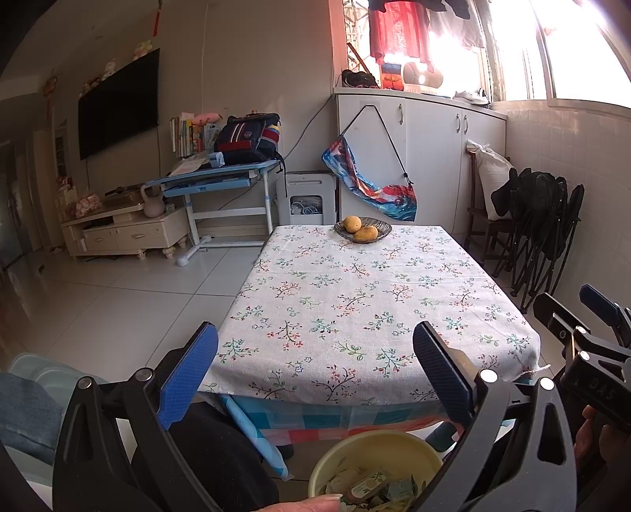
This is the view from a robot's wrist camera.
> The surface at x=189, y=78 is how far from the camera?
a. 555.7 centimeters b. 127.2 centimeters c. 265.8 centimeters
b
> Which is the more faraway one, the surface at x=376, y=383 or the dark shallow bowl seen at x=384, y=230?
a. the dark shallow bowl seen at x=384, y=230 b. the surface at x=376, y=383
a
> i need the depth for the table seen at x=355, y=314
a. 74.1 centimeters b. 36.4 centimeters
b
> Let me know whether the pale yellow round plastic bin seen at x=378, y=452 is farther from the camera than 60 centimeters.
a. Yes b. No
b
